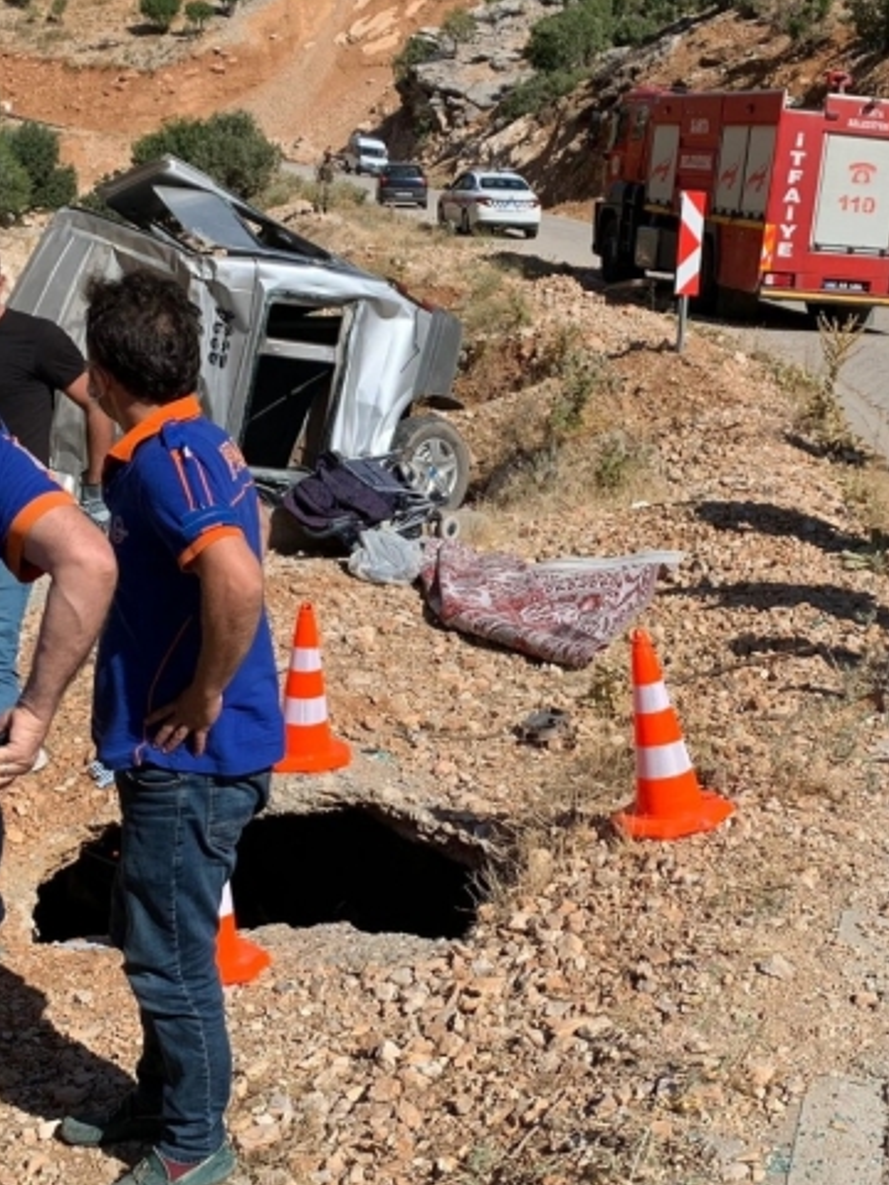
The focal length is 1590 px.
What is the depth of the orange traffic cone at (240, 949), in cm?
475.4
